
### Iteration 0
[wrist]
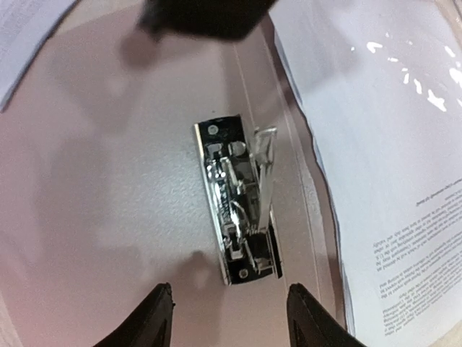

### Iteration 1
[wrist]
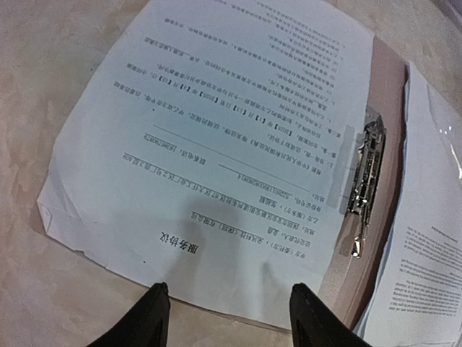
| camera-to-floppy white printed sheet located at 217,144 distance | 16.8 cm. |
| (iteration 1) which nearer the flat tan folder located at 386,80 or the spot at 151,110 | The spot at 151,110. |
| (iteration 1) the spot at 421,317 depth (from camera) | 17.1 cm. |
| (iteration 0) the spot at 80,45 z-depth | 14.1 cm. |
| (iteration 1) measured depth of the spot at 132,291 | 14.3 cm. |
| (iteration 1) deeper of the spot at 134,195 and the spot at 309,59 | The spot at 309,59. |
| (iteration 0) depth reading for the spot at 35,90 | 13.8 cm. |
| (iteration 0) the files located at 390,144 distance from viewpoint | 13.8 cm. |
